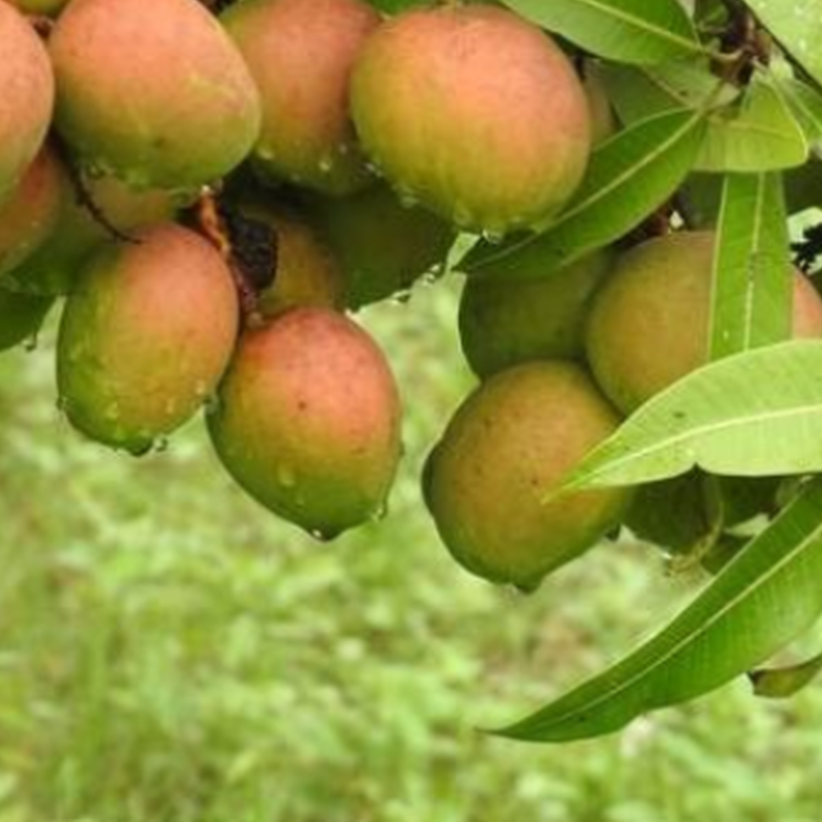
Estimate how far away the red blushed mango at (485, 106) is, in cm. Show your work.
Endpoints: (351, 120), (592, 120)
Real size ≈ 7.1 cm
Size in the image = 592 − 351 = 241 px
Focal length ≈ 5820 px
Distance = focal length × real size ÷ size in the image = 5820 × 7.1 ÷ 241 = 171.5 cm
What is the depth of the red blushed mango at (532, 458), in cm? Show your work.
Endpoints: (438, 533), (613, 411)
Real size ≈ 6.5 cm
Size in the image = √((613 − 438)² + (533 − 411)²) = 213 px
Distance = focal length × real size ÷ size in the image = 5820 × 6.5 ÷ 213 = 177.6 cm
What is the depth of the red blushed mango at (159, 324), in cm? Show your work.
Endpoints: (150, 227), (150, 451)
Real size ≈ 6.6 cm
Size in the image = 451 − 227 = 224 px
Distance = focal length × real size ÷ size in the image = 5820 × 6.6 ÷ 224 = 171.5 cm
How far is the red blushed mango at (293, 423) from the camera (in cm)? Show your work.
Endpoints: (322, 308), (322, 538)
Real size ≈ 6.9 cm
Size in the image = 538 − 308 = 230 px
Distance = focal length × real size ÷ size in the image = 5820 × 6.9 ÷ 230 = 174.6 cm
